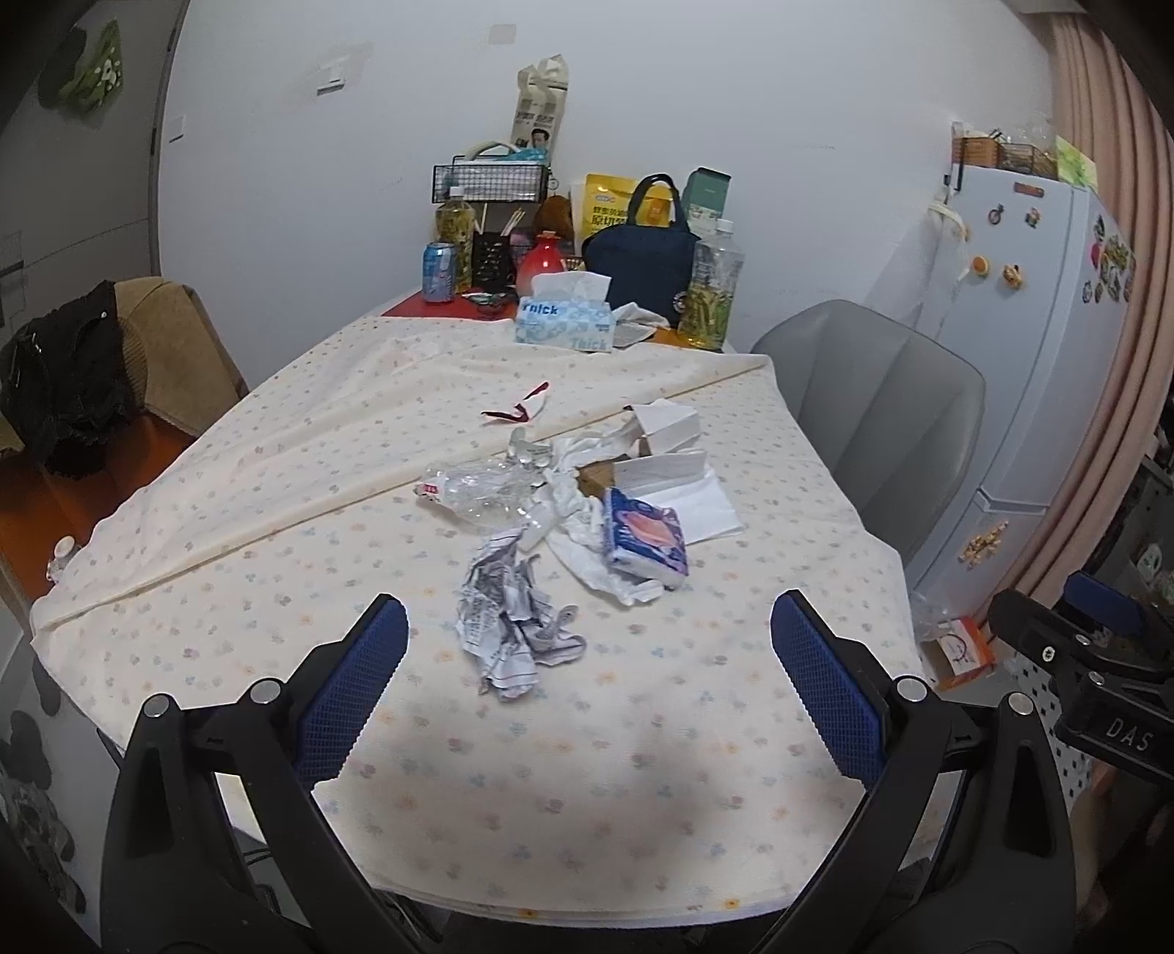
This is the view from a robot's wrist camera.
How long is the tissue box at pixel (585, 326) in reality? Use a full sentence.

The longest measurement of the tissue box at pixel (585, 326) is around 0.137 m.

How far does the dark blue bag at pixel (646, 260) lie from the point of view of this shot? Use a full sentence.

Seen from the camera, the dark blue bag at pixel (646, 260) lies at a depth of 0.747 m.

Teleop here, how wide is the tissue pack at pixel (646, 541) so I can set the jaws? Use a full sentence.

A gripper closing on the tissue pack at pixel (646, 541) needs an opening of about 0.057 m.

